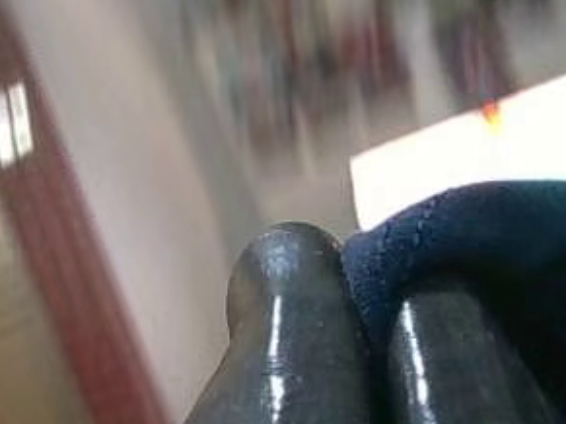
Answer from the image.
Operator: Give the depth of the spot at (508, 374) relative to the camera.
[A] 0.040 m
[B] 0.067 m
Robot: [B]
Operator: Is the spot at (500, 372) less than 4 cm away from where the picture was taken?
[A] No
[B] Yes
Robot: [A]
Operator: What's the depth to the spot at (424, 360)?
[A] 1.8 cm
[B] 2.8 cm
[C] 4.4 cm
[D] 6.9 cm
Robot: [D]
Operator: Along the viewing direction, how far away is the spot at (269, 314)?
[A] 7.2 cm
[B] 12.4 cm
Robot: [A]
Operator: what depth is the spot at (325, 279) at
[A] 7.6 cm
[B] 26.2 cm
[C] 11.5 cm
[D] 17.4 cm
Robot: [A]
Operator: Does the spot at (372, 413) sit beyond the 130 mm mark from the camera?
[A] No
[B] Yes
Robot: [A]
